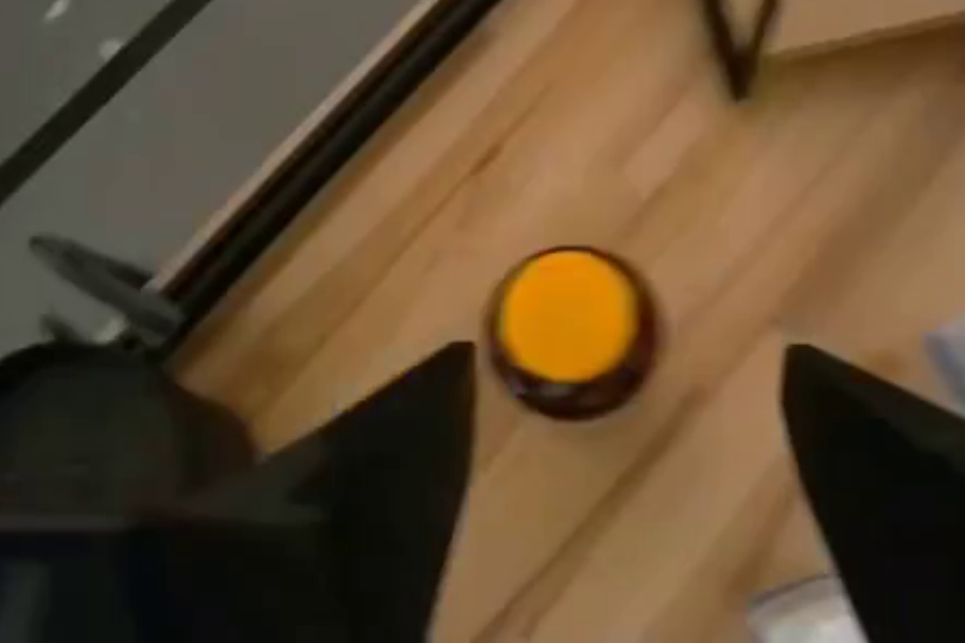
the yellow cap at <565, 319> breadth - 2 inches
